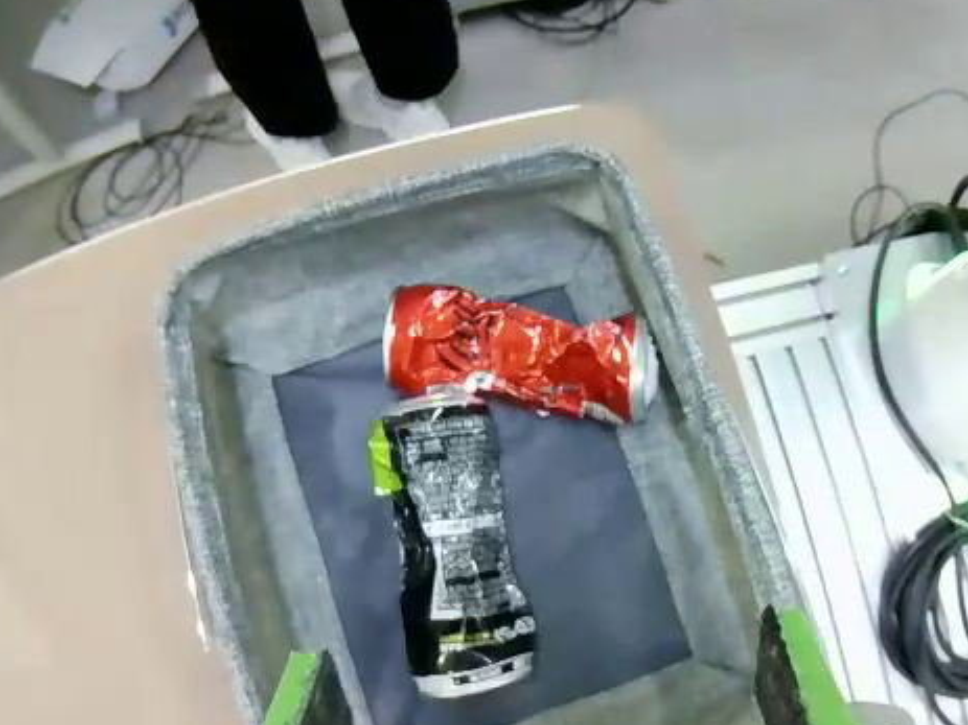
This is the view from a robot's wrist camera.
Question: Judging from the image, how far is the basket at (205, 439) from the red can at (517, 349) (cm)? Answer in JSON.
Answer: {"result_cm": 14.9}

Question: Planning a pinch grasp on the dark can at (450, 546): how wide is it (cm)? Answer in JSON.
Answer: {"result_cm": 4.8}

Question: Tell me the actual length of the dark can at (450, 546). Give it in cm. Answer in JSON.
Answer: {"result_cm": 13.4}

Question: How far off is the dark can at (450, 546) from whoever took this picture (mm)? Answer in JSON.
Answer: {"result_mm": 332}

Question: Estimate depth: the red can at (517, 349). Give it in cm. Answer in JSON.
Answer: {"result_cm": 35.3}

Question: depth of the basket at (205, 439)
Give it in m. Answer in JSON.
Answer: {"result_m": 0.319}

